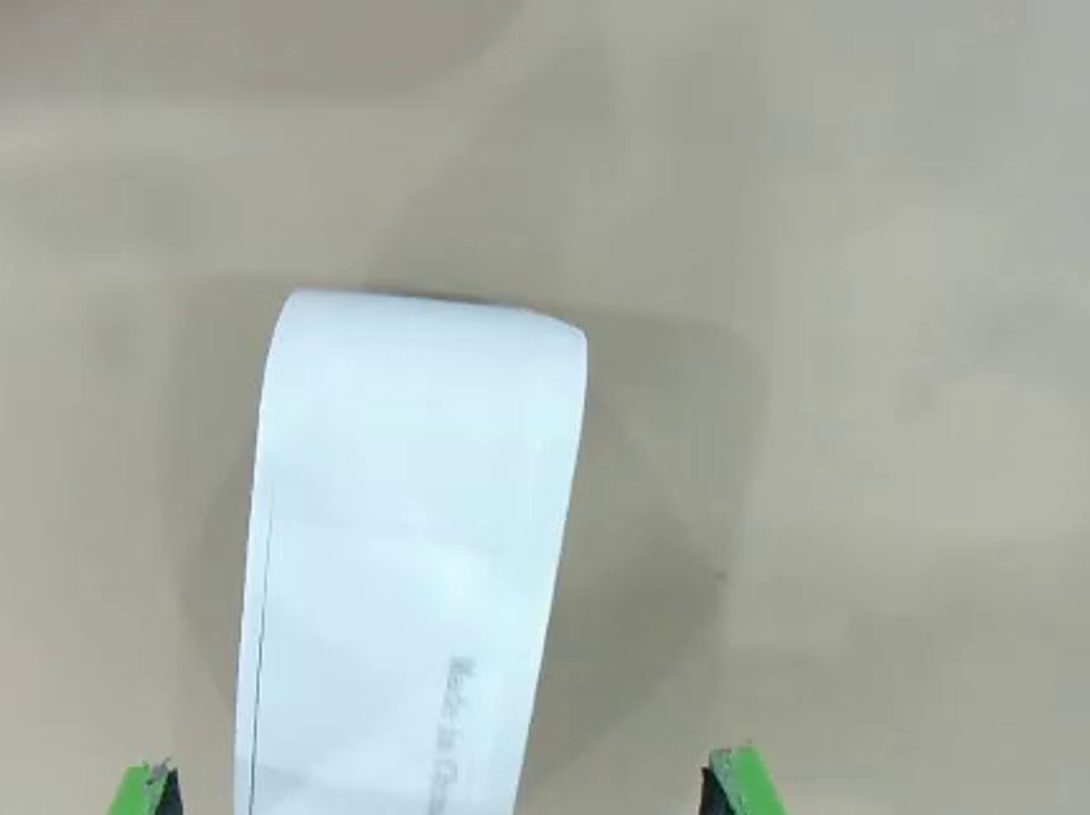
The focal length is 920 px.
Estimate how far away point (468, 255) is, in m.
0.189
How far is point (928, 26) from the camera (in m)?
0.171
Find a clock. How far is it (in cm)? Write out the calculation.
Position in the image: (400, 648)
Endpoints: (242, 634), (536, 676)
Size in pixels = sqrt((536 - 242)^2 + (676 - 634)^2) = 297 px
True size: about 4.5 cm
Distance from the camera = focal length * true size / size in pixels = 920 * 4.5 / 297 = 13.9 cm
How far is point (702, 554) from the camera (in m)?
0.206
